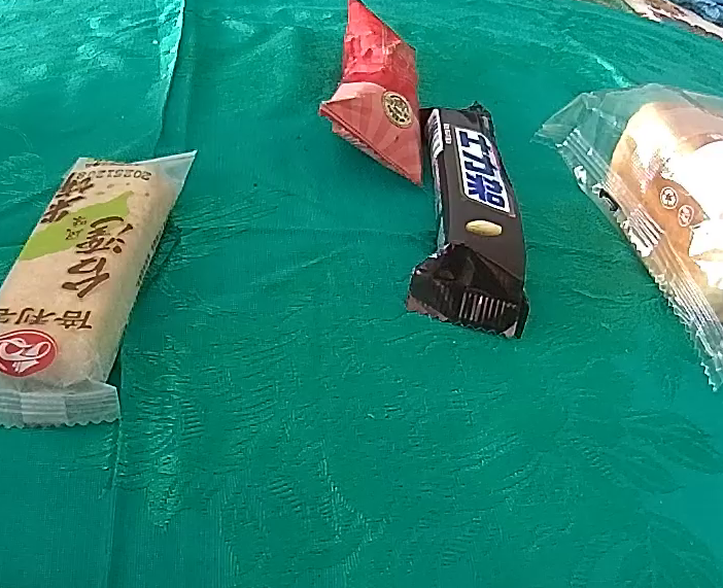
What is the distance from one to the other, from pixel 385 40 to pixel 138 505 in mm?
199

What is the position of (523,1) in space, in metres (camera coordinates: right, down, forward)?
(0.126, -0.219, 0.425)

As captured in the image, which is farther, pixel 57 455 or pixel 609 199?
pixel 609 199

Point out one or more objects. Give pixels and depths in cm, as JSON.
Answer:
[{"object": "red triangular packet", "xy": [372, 90], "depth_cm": 20.5}, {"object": "green cloth", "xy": [243, 496], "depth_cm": 11.8}, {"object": "dark chocolate bar", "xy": [475, 218], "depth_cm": 16.8}, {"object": "long beige rice bar", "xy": [68, 290], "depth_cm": 13.1}]

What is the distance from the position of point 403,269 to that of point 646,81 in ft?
0.885

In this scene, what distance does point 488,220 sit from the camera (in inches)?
6.63

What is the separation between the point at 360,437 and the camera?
13.3 cm

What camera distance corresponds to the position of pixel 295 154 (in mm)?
213

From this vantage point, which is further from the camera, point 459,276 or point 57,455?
point 459,276

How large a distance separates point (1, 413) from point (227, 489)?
5.3 cm

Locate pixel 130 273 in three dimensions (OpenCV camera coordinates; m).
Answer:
(-0.054, -0.006, 0.142)

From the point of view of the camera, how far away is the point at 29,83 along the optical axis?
0.815ft

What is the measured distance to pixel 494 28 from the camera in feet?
1.173

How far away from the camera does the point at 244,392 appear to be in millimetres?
137

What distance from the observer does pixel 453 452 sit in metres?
0.134

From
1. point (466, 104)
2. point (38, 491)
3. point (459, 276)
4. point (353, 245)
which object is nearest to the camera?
point (38, 491)

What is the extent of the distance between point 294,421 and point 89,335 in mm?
48

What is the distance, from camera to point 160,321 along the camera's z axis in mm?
149
